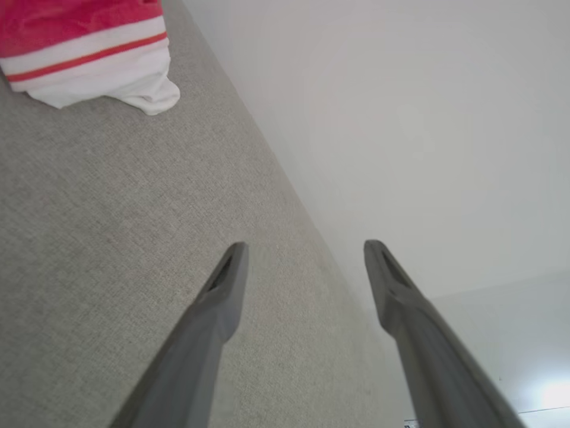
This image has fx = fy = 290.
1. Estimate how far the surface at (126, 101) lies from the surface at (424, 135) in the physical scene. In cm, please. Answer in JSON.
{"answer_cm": 52.2}
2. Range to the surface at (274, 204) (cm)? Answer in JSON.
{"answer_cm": 36.5}
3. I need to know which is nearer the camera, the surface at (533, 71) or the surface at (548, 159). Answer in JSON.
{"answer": "surface at (533, 71)"}
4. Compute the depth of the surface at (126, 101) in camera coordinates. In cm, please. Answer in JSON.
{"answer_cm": 21.3}
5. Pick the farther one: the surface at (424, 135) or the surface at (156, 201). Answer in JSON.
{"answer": "surface at (424, 135)"}
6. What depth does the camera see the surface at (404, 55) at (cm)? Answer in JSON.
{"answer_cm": 48.7}
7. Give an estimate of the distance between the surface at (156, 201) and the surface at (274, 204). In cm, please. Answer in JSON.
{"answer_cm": 17.4}
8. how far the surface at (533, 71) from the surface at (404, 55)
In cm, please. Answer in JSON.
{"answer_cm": 22.5}
